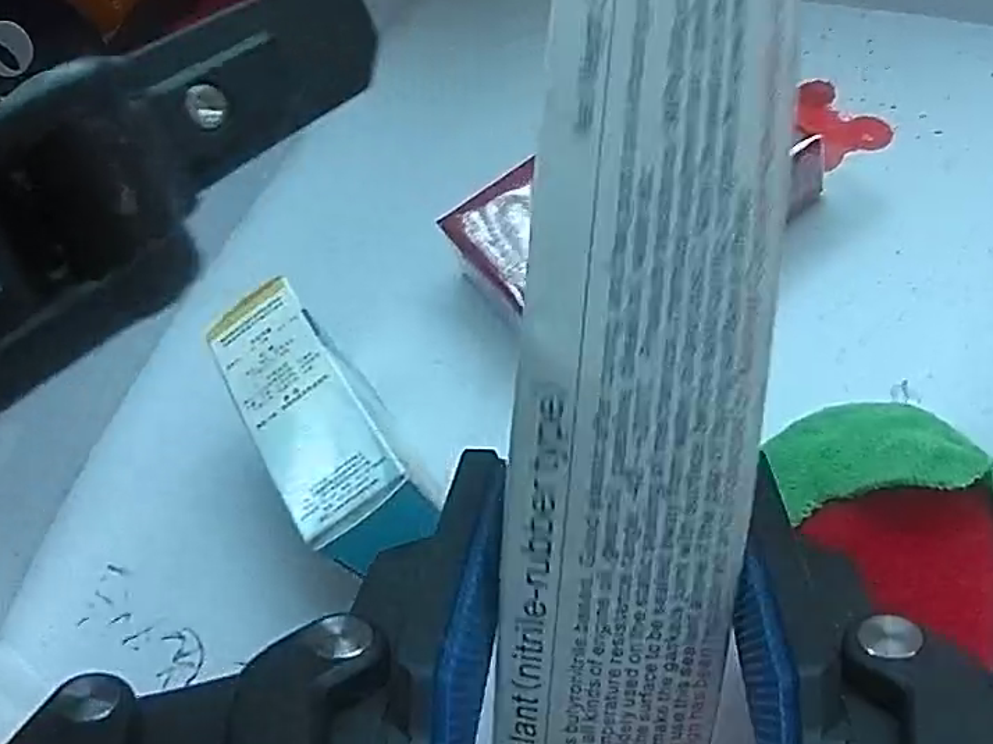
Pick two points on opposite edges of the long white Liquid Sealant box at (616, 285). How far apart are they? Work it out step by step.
Physical size ≈ 2.6 cm
Endpoints: (529, 278), (773, 300)
Apparent size = sqrt((773 - 529)^2 + (300 - 278)^2) = 245 px
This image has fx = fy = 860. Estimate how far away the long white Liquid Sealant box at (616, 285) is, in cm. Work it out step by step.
Distance = focal length * physical size / apparent size = 860 * 2.6 / 245 = 9.1 cm
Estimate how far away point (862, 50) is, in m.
0.259
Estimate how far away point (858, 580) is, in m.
0.093
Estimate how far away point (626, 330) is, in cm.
9.1
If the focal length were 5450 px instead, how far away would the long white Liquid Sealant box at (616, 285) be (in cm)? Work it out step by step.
Distance = focal length * physical size / apparent size = 5450 * 2.6 / 245 = 57.8 cm
